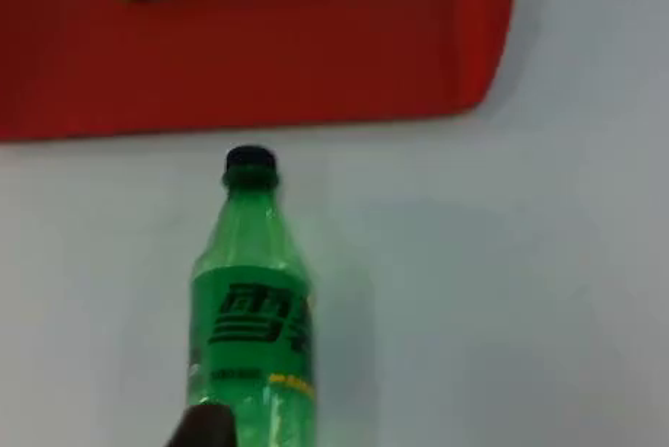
From where this photo was taken, how far away is the bottle at (252, 289)?
[A] 41 cm
[B] 20 cm
[C] 84 cm
A
how wide would u say the black cap at (249, 165) is
In centimetres, please. No need to be exact.
3 cm.
What's the camera's distance to the black cap at (249, 165)?
[A] 47 cm
[B] 78 cm
A
